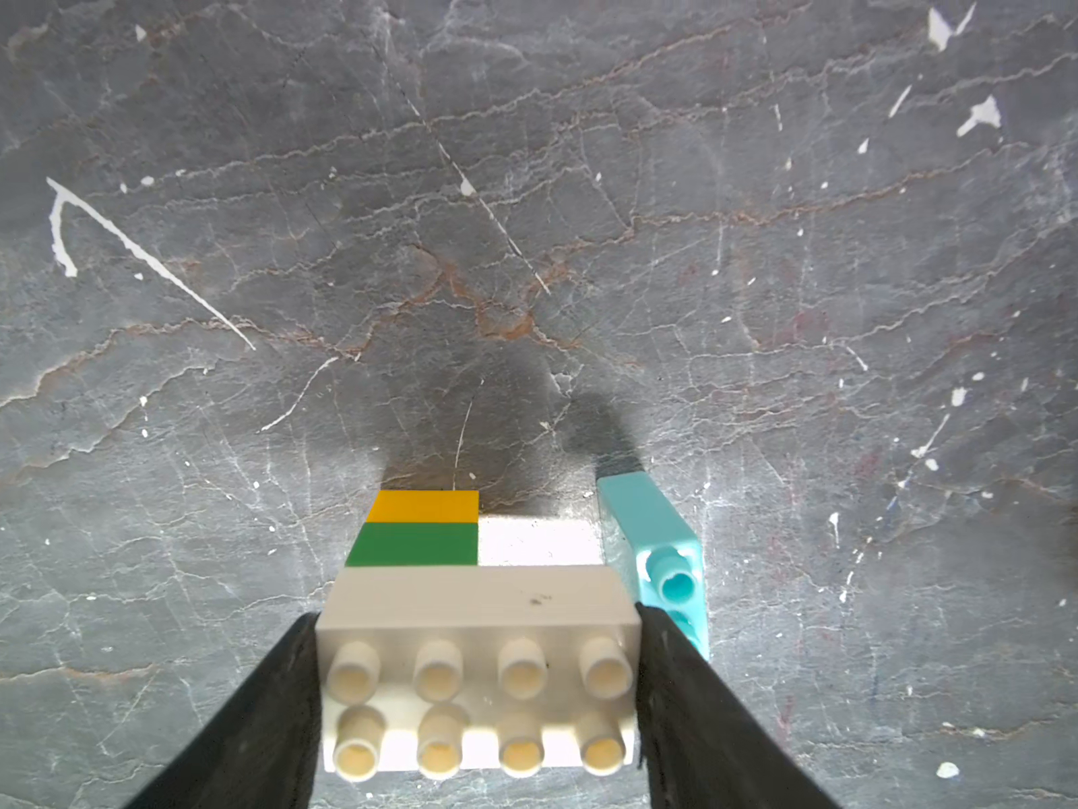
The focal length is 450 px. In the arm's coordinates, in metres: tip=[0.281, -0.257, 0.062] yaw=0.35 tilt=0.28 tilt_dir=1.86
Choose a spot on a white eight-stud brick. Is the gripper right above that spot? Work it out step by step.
White eight-stud brick: pixel (476, 700)
Going straight down, the gripper lands at: (481, 643)
Offset right in the image ≈ -0.001 m
Offset up in the image ≈ -0.003 m
Image right, in the arm's axes = (cos(yaw), sin(yaw)) = (cos(0.35), sin(0.35)) = (0.939, 0.343)
Image up, in the arm's axes = (-sin(yaw), cos(yaw)) = (-0.343, 0.939)
Move = offset right * image right + offset up * image up = -0.001 * (0.939, 0.343) + (-0.003) * (-0.343, 0.939) = (0.000, -0.003) m
Goal = tip + move = (0.281, -0.257) + (0.000, -0.003) = (0.281, -0.260) m
Length of the move = sqrt(0.000^2 + (-0.003)^2) = 0.003 m
Lined up (within 0.02 m)? 0.003 < 0.02, so yes
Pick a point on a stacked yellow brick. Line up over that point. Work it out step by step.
Stacked yellow brick: pixel (422, 506)
Going straight down, the gripper lands at: (481, 643)
Offset right in the image ≈ -0.016 m
Offset up in the image ≈ 0.010 m
Image right, in the arm's axes = (cos(yaw), sin(yaw)) = (cos(0.35), sin(0.35)) = (0.939, 0.343)
Image up, in the arm's axes = (-sin(yaw), cos(yaw)) = (-0.343, 0.939)
Move = offset right * image right + offset up * image up = -0.016 * (0.939, 0.343) + 0.010 * (-0.343, 0.939) = (-0.018, 0.004) m
Goal = tip + move = (0.281, -0.257) + (-0.018, 0.004) = (0.263, -0.253) m
Length of the move = sqrt((-0.018)^2 + 0.004^2) = 0.018 m
Lined up before the move (within 0.02 m)? 0.018 < 0.02, so yes
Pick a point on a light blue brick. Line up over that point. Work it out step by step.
Light blue brick: pixel (647, 531)
Going straight down, the gripper lands at: (481, 643)
Offset right in the image ≈ 0.041 m
Offset up in the image ≈ 0.015 m
Image right, in the arm's axes = (cos(yaw), sin(yaw)) = (cos(0.35), sin(0.35)) = (0.939, 0.343)
Image up, in the arm's axes = (-sin(yaw), cos(yaw)) = (-0.343, 0.939)
Move = offset right * image right + offset up * image up = 0.041 * (0.939, 0.343) + 0.015 * (-0.343, 0.939) = (0.033, 0.028) m
Goal = tip + move = (0.281, -0.257) + (0.033, 0.028) = (0.314, -0.229) m
Length of the move = sqrt(0.033^2 + 0.028^2) = 0.043 m
Lined up before the move (within 0.02 m)? 0.043 >= 0.02, so no
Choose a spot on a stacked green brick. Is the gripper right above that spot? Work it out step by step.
Stacked green brick: pixel (415, 545)
Going straight down, the gripper lands at: (481, 643)
Offset right in the image ≈ -0.016 m
Offset up in the image ≈ 0.008 m
Image right, in the arm's axes = (cos(yaw), sin(yaw)) = (cos(0.35), sin(0.35)) = (0.939, 0.343)
Image up, in the arm's axes = (-sin(yaw), cos(yaw)) = (-0.343, 0.939)
Move = offset right * image right + offset up * image up = -0.016 * (0.939, 0.343) + 0.008 * (-0.343, 0.939) = (-0.018, 0.002) m
Goal = tip + move = (0.281, -0.257) + (-0.018, 0.002) = (0.263, -0.255) m
Length of the move = sqrt((-0.018)^2 + 0.002^2) = 0.018 m
Lined up (within 0.02 m)? 0.018 < 0.02, so yes
